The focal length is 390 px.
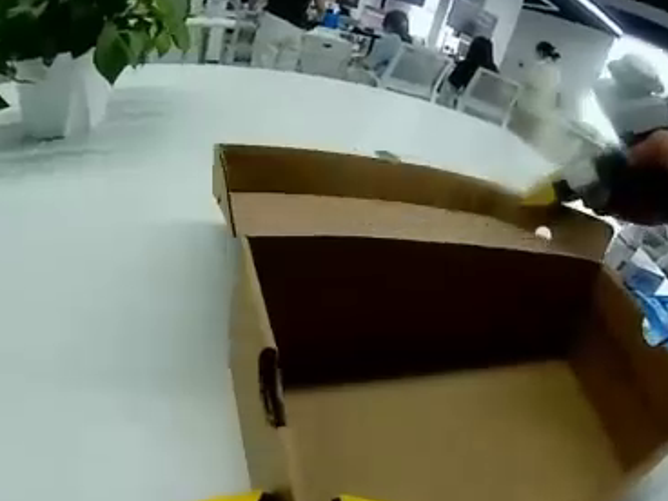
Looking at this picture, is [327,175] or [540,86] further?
[540,86]

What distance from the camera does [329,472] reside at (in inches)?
6.14

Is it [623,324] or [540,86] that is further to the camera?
[540,86]

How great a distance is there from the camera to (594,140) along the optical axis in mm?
3485

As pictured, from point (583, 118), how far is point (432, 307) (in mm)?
4937

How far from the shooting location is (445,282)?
0.20m

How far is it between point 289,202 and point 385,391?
0.14 metres

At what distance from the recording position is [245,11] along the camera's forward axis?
2364 mm

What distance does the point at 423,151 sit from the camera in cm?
63.6

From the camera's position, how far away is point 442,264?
19.7cm

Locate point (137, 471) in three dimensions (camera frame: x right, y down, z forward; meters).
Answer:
(-0.095, 0.103, 0.144)

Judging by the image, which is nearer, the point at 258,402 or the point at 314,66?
the point at 258,402

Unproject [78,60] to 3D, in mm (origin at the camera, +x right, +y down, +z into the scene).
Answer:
(-304, -256, 358)

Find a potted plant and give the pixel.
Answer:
(77, 17)

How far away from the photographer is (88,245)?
0.26 m

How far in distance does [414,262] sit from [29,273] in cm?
27.2

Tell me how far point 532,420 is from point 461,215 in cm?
18.1

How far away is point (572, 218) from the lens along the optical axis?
313 mm
